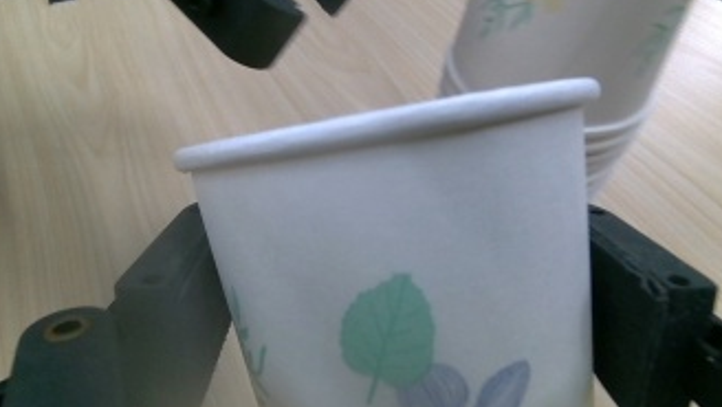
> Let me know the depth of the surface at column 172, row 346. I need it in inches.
2.7 in
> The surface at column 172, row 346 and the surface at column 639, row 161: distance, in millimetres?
299 mm
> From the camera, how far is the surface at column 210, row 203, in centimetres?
6.6 cm
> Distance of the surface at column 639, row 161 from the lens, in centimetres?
29.1 cm
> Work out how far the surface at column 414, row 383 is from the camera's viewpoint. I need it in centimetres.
6.3 cm
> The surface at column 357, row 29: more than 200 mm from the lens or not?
yes
